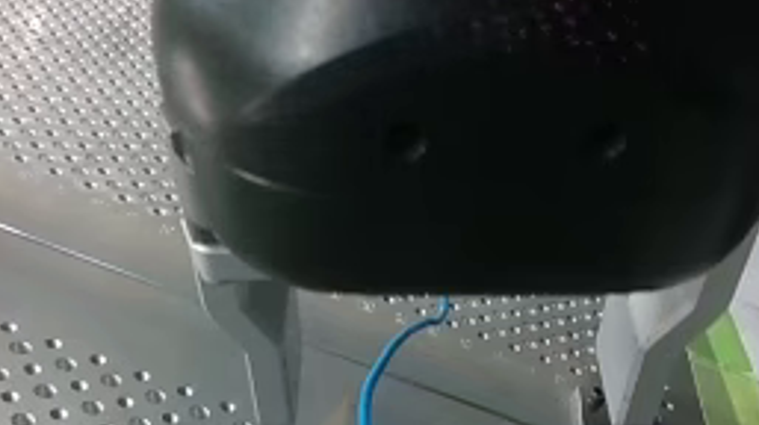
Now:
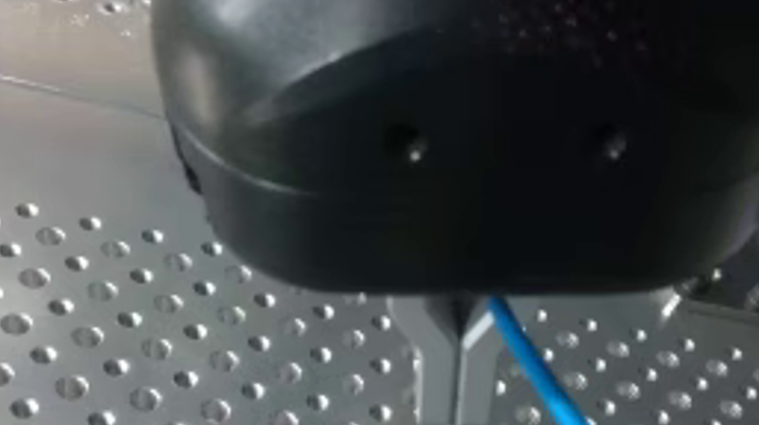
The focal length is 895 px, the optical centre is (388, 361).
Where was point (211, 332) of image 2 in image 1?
out of view
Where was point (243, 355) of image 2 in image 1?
out of view
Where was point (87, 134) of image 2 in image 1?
[152, 311]
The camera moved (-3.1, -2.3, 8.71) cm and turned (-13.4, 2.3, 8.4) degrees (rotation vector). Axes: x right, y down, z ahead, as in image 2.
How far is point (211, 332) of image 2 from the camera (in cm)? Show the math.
Match in image 1: out of view, so can't triangulate
Estimated depth ≈ 28.1 cm
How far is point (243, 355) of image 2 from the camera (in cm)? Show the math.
Match in image 1: out of view, so can't triangulate
Estimated depth ≈ 27.8 cm
